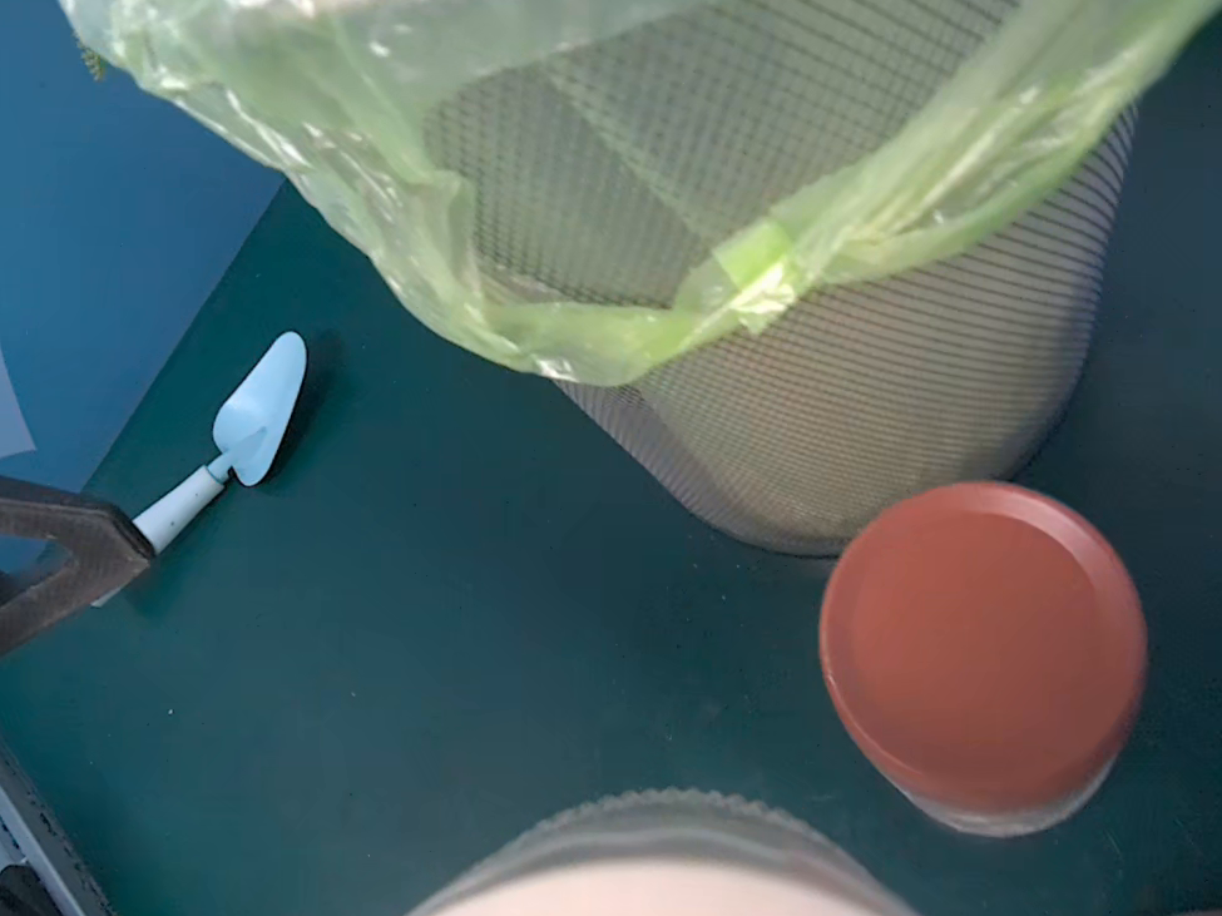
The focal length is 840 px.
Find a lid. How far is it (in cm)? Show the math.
Location: (980, 632)
Edges: (982, 484), (982, 811)
Size in the image = 811 - 484 = 327 px
True size ≈ 8.3 cm
Depth = focal length × true size / size in the image = 840 × 8.3 / 327 = 21.3 cm
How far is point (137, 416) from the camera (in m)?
0.613
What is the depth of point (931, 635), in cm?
23.1
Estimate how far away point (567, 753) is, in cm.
38.4
